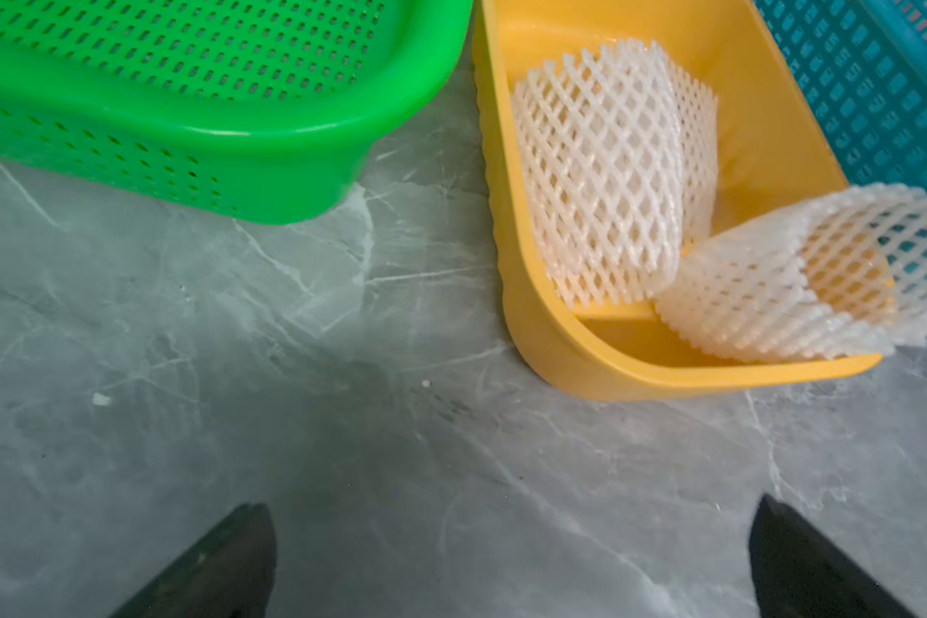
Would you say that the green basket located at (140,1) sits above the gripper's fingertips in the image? yes
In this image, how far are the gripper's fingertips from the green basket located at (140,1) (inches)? 11.3
